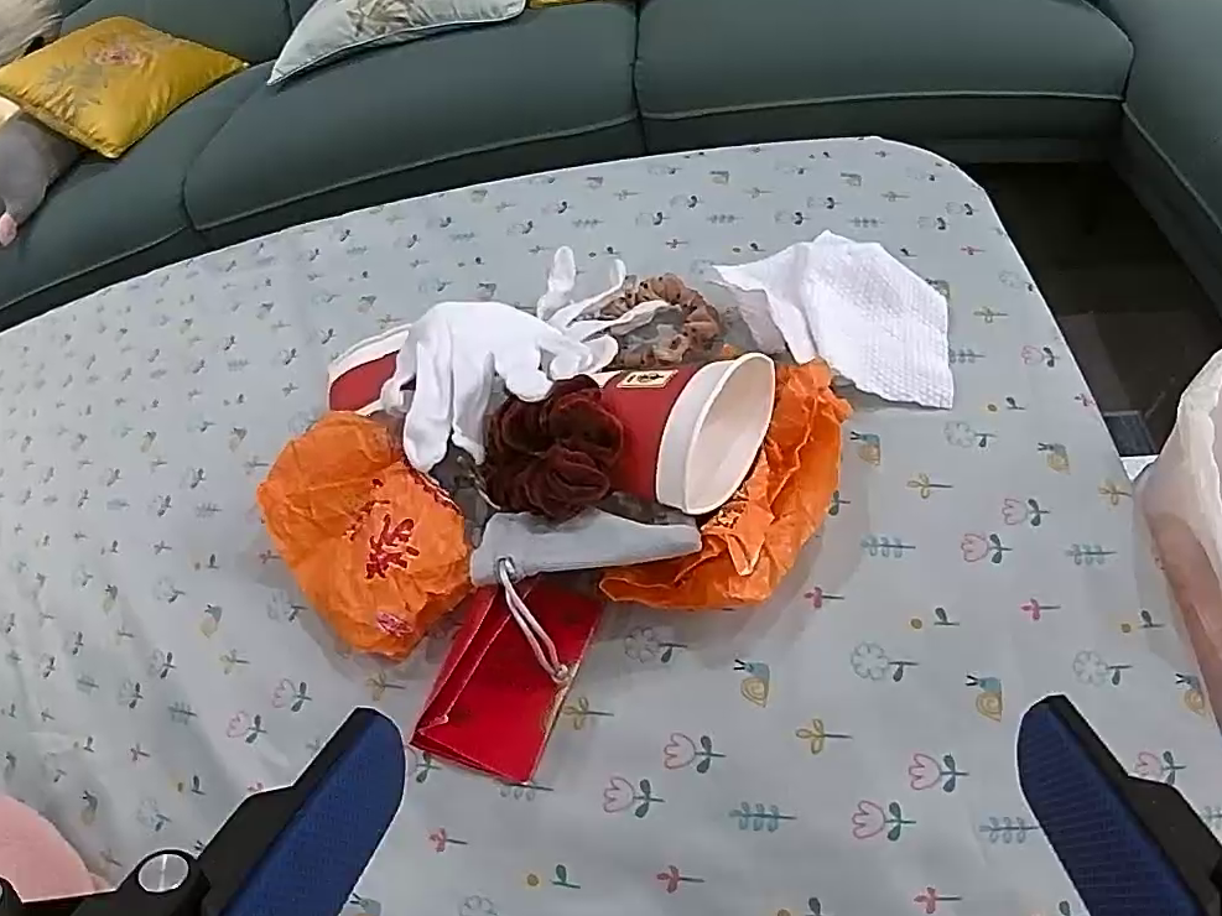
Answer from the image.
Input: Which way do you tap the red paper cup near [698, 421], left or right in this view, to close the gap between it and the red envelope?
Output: Left
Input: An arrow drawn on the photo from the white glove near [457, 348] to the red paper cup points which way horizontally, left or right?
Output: Right
